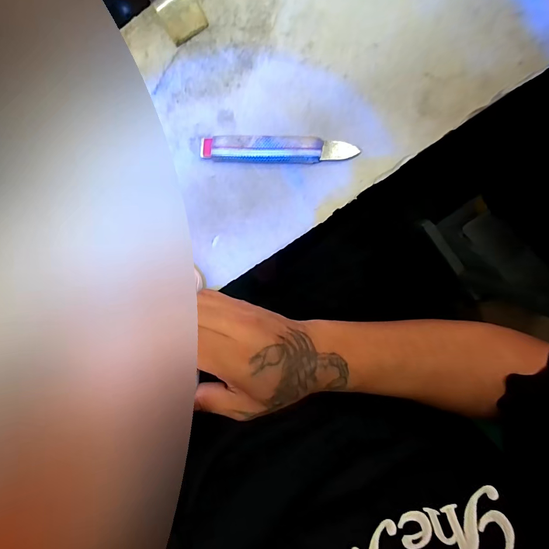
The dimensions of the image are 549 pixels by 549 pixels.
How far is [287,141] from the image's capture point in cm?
36.2

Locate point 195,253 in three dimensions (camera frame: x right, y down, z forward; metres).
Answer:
(-0.090, -0.025, 0.386)

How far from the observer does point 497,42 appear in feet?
1.182

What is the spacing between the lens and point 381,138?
368 millimetres

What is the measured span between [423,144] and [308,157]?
0.121 metres

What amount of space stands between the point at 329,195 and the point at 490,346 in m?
0.203

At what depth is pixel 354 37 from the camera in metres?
0.357

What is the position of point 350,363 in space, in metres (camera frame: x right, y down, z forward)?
(0.061, 0.073, 0.301)

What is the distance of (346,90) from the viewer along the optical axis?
363 mm

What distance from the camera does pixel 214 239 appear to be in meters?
0.386

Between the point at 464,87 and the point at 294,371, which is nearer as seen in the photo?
the point at 294,371

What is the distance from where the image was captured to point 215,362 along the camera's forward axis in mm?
242

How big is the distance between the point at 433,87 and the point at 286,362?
1.039 feet

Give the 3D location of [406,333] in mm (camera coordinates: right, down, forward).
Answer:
(115, 52, 326)

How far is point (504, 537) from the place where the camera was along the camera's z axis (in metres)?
0.221

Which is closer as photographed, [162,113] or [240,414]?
[240,414]

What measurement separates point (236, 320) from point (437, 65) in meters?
0.333

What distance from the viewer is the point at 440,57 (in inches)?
14.25

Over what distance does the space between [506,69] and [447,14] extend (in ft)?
0.268

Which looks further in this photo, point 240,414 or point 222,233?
point 222,233

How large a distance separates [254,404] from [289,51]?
13.68 inches
